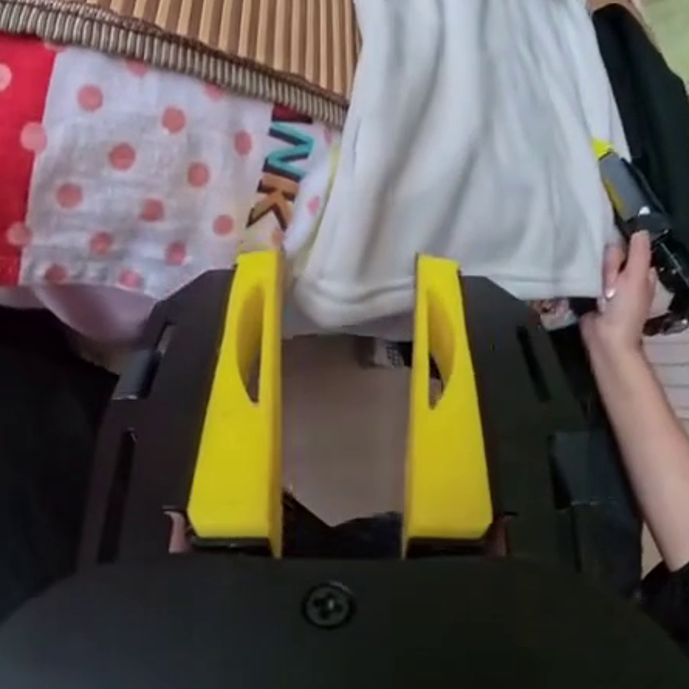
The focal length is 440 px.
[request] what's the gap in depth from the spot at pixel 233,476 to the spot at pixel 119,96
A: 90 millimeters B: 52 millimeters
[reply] B
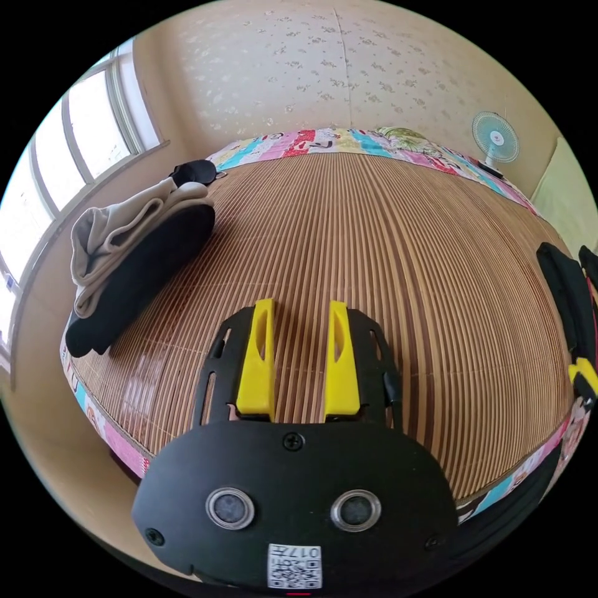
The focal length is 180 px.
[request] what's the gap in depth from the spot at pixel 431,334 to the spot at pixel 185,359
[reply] 23 millimeters.
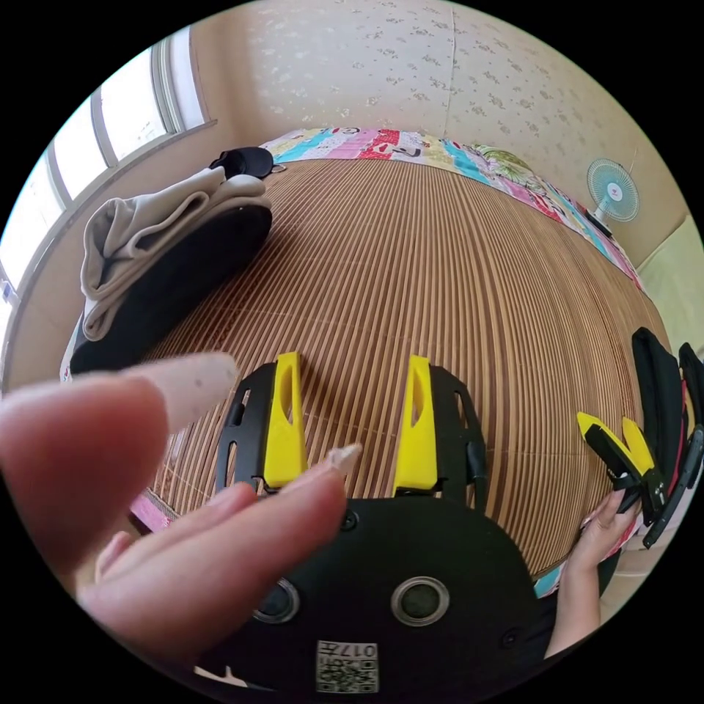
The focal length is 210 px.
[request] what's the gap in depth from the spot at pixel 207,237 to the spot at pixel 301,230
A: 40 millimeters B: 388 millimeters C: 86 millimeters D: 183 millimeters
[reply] C
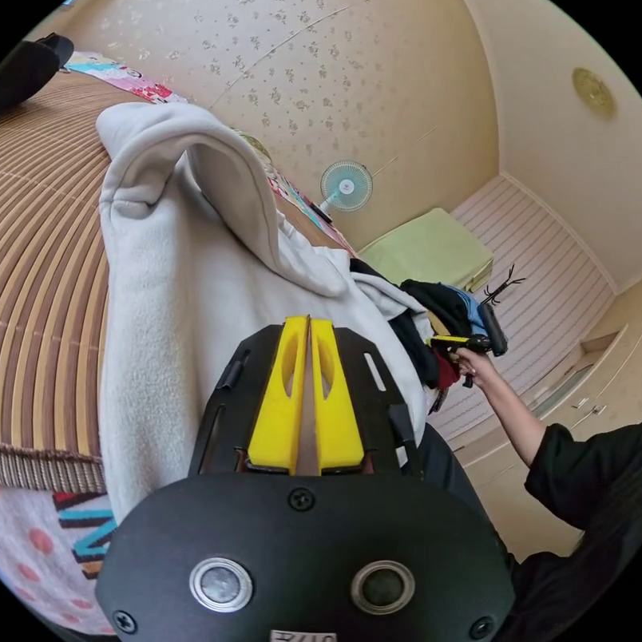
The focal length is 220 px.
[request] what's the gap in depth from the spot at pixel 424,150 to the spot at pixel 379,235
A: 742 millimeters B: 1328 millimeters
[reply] A
